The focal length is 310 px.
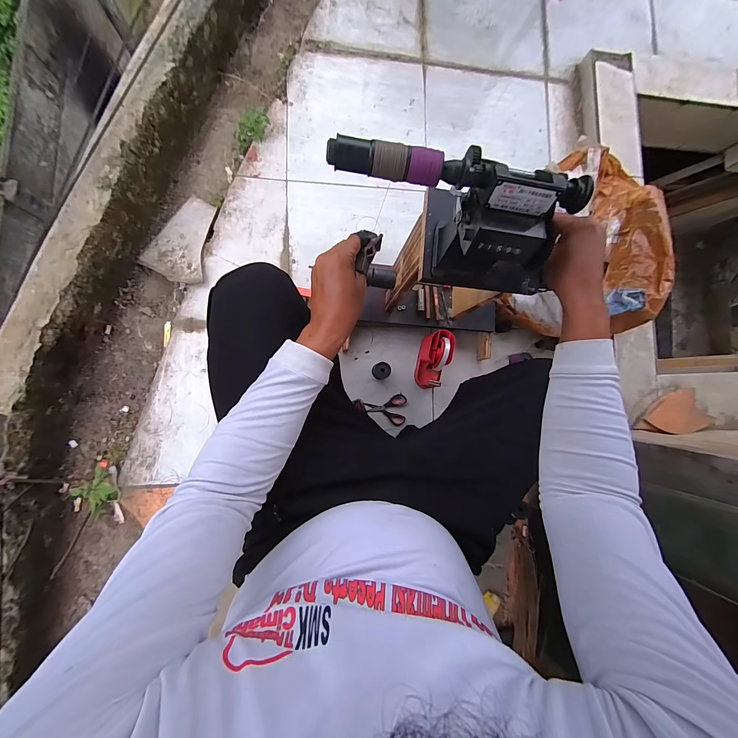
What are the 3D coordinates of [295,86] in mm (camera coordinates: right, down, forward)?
(-205, -791, 877)

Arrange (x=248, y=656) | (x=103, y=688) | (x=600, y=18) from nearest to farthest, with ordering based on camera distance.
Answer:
(x=103, y=688), (x=248, y=656), (x=600, y=18)

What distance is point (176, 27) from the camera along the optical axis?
732 millimetres

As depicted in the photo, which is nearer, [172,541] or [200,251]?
[172,541]

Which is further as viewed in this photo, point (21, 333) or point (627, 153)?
point (627, 153)

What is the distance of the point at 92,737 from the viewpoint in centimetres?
15.6

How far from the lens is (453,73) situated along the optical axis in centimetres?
95.9

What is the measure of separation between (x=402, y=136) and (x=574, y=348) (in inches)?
33.44

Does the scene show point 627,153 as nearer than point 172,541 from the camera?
No

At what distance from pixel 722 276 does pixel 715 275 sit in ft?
0.093

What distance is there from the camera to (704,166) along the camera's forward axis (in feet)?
4.273

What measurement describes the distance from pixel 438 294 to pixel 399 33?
0.811 meters

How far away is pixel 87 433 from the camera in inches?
30.94

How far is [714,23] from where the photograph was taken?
111.7 centimetres

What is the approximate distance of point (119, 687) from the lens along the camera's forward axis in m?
0.180

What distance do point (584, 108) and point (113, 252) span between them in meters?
1.425

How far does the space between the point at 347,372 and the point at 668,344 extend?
2.045 metres

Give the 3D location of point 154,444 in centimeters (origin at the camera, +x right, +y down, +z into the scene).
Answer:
(-53.0, 18.5, 77.2)

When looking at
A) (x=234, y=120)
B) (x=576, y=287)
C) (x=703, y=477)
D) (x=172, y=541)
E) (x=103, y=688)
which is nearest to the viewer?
(x=103, y=688)

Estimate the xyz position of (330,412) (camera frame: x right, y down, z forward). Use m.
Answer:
(-0.067, 0.075, 0.540)

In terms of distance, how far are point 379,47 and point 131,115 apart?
71.8 centimetres

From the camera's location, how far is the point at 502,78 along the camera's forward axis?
98.5cm

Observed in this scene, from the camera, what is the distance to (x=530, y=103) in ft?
3.253
